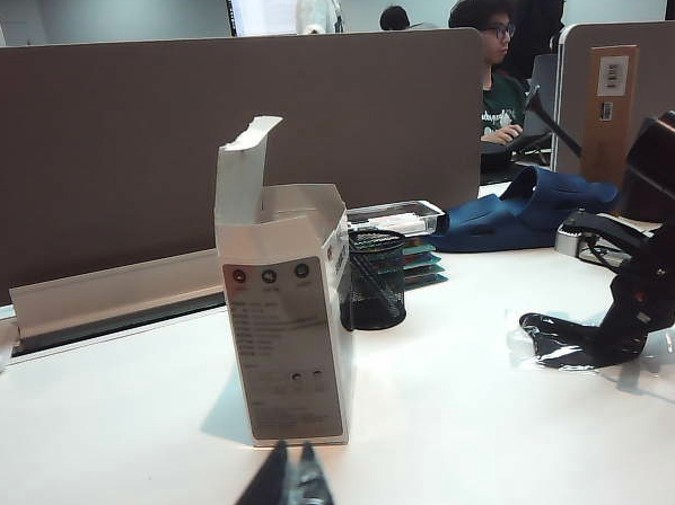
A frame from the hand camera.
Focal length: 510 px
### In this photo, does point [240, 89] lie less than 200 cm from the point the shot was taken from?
Yes.

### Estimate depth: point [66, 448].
43.6 cm.

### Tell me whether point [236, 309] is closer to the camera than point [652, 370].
Yes.

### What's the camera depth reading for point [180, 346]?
59.4 cm.

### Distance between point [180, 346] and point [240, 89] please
37.8 cm.

